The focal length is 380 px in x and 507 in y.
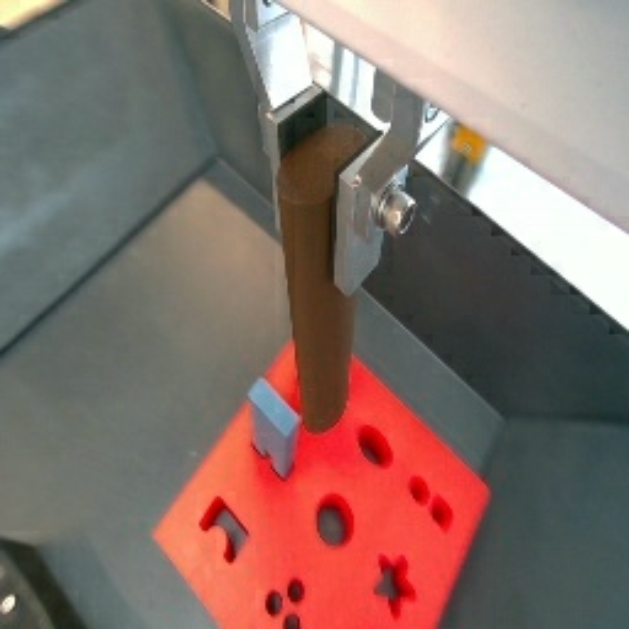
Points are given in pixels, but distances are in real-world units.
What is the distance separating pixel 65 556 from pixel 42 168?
0.331 metres

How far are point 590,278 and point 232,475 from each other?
1.253ft

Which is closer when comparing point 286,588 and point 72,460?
point 286,588

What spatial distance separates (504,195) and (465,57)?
406mm

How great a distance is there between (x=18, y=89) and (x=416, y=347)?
52.7 cm

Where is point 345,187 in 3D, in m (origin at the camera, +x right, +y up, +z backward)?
(0.011, 0.028, -0.115)

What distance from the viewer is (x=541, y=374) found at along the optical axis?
0.414 metres

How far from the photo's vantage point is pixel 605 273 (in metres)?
0.383

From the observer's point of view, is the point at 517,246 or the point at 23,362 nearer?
the point at 517,246

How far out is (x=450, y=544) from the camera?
1.176ft

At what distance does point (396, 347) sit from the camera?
49.0 cm

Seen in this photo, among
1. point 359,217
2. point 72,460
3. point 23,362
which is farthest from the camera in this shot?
point 23,362

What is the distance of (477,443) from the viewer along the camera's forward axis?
1.478 ft

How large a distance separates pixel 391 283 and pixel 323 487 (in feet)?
0.711

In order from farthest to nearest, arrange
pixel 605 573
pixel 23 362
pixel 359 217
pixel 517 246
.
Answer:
pixel 23 362, pixel 517 246, pixel 605 573, pixel 359 217

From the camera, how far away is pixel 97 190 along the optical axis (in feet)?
1.609

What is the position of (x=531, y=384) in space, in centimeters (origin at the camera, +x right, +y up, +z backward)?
(25.2, -5.9, -42.7)

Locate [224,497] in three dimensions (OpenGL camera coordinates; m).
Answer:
(-0.077, -0.129, -0.358)

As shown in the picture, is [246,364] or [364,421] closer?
[364,421]

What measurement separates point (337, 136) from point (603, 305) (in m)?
0.363

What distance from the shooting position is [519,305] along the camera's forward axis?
0.400 m

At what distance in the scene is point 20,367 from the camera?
17.33 inches

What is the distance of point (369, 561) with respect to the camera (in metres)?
0.348
